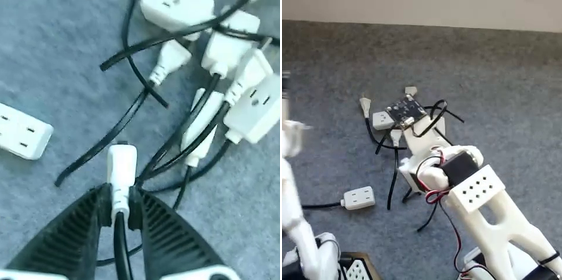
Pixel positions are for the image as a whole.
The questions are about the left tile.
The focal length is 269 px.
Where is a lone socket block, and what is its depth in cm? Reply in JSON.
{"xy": [13, 129], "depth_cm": 20.2}
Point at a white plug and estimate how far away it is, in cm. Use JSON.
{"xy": [122, 164], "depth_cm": 13.4}
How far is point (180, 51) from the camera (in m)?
0.216
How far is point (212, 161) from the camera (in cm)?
21.9
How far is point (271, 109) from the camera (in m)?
0.197
